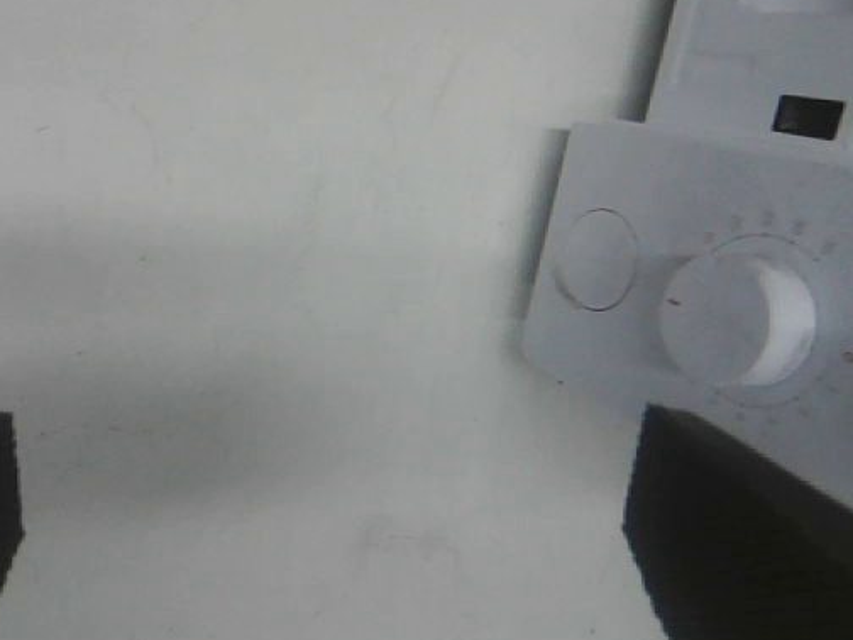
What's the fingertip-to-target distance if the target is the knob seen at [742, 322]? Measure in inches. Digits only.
6.1
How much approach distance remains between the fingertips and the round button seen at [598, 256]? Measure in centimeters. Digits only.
17.2
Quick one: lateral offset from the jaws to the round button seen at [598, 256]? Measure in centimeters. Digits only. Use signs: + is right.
+9.9
